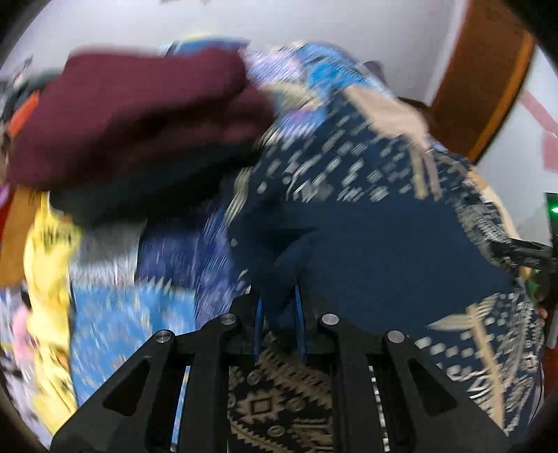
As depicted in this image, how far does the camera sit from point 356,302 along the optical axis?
134 mm

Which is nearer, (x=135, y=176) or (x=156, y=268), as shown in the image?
(x=135, y=176)

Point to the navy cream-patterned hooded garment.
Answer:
[377, 223]

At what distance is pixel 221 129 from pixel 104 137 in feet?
0.343

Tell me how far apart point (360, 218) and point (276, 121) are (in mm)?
190

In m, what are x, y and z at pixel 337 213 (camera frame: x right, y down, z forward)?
(0.050, -0.010, 0.179)

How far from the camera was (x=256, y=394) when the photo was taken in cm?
11.4

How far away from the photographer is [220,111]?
0.544ft

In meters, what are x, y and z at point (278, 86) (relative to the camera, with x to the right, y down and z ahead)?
(-0.002, -0.247, 0.326)

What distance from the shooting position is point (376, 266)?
0.148 m

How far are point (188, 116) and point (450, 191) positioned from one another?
33.6 cm

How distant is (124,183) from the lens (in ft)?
0.497

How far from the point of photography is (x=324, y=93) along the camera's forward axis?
1.046 feet

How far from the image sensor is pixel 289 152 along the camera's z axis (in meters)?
0.229

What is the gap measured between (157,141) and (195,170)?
5.5 cm

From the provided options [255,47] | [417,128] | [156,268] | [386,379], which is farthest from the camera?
[255,47]

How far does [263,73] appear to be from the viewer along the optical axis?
0.450 meters

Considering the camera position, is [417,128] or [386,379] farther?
[417,128]
